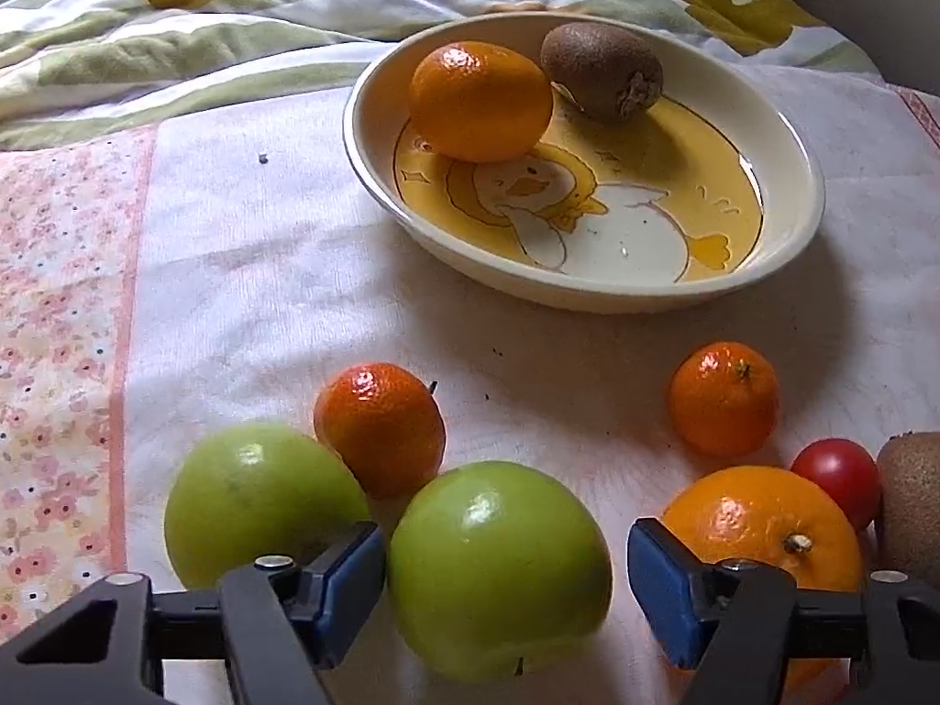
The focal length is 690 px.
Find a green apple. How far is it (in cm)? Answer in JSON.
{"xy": [500, 562], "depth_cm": 12.8}
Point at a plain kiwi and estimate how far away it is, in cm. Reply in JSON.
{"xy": [923, 541], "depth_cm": 17.5}
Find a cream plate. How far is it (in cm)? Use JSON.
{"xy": [673, 206], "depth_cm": 27.9}
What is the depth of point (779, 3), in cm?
77.8
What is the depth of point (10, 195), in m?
0.26
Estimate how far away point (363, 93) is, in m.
0.26
